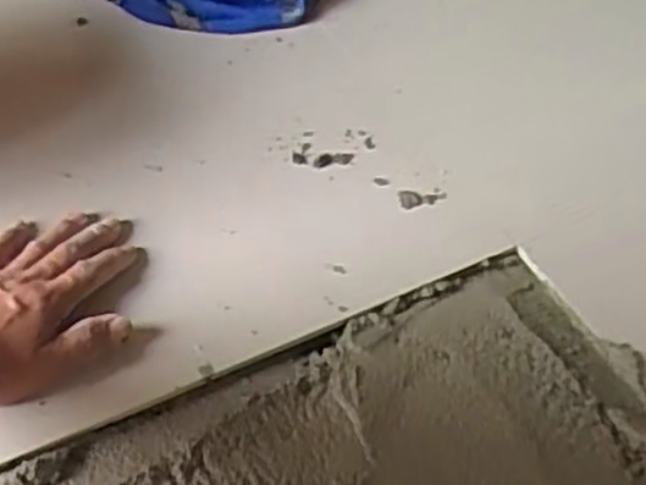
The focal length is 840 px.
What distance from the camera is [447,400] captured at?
0.51 m

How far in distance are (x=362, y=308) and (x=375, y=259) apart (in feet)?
0.12

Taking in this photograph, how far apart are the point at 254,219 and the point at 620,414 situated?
10.42 inches

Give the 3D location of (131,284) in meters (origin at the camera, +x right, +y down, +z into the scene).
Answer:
(-0.130, 0.028, 0.558)

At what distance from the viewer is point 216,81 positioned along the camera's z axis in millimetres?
707

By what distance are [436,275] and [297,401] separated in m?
0.13

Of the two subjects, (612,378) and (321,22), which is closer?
(612,378)

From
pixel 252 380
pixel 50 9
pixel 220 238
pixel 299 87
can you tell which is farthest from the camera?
pixel 50 9

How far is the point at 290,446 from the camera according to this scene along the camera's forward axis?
0.49 m

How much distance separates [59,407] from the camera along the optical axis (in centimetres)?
50.8

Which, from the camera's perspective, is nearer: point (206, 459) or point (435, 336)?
point (206, 459)

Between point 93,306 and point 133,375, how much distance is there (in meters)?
0.05

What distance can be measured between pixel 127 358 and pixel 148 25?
1.141ft

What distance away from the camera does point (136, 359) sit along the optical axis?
51.4 centimetres

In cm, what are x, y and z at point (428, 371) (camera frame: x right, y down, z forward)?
(6.4, 8.0, 52.7)

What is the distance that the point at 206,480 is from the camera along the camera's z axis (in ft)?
1.57

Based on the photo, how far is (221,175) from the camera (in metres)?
0.63

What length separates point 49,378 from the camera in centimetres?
49.0

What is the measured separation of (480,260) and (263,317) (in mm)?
152

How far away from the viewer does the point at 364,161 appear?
0.63m

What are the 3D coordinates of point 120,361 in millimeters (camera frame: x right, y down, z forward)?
(-125, 73, 509)

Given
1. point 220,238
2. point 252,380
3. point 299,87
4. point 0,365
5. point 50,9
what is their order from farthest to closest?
1. point 50,9
2. point 299,87
3. point 220,238
4. point 252,380
5. point 0,365

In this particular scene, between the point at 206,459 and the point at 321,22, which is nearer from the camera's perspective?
the point at 206,459
